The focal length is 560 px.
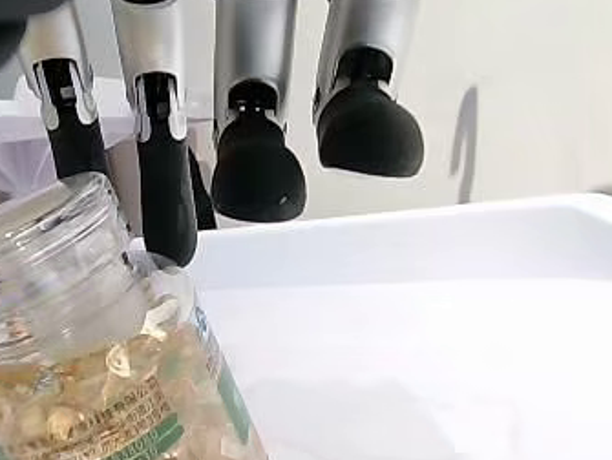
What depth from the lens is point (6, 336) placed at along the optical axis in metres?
0.074

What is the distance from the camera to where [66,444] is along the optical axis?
2.95 inches

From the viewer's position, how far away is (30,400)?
0.074 meters

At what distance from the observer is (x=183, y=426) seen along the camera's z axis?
85mm

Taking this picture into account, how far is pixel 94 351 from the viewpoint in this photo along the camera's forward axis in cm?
7.8

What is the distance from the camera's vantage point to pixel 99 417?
7.7 centimetres

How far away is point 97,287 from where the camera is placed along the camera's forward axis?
0.080 m

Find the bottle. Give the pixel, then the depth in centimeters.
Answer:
(121, 449), 7.9 centimeters

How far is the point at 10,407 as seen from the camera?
74mm
